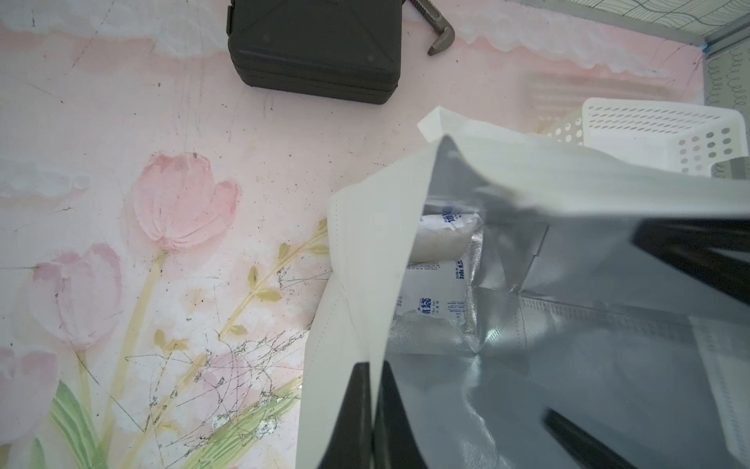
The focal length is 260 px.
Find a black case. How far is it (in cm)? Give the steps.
Location: (324, 47)
Endpoints: (229, 51), (400, 51)
Size in pixels = 400 - 229 = 171 px
Actual size ≈ 18.2 cm
Distance = focal length × actual size / size in pixels = 260 × 18.2 / 171 = 27.7 cm
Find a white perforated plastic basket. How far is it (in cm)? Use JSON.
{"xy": [678, 137], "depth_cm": 44.5}
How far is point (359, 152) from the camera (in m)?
0.35
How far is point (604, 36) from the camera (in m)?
0.45
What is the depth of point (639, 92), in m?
0.46
